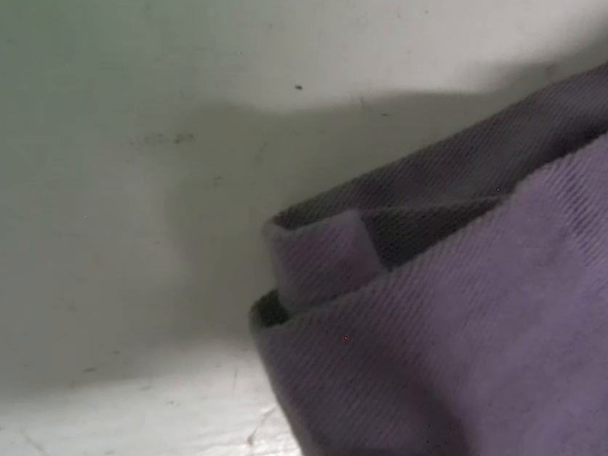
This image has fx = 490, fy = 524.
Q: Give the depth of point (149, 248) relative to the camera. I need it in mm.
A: 120 millimetres.
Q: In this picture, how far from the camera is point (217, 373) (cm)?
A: 12.7 centimetres.
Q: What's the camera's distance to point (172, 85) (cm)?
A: 11.6 centimetres.
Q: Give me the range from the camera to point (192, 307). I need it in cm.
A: 12.4 centimetres.
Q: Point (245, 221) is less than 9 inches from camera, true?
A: Yes.
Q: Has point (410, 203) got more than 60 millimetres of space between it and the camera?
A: Yes.
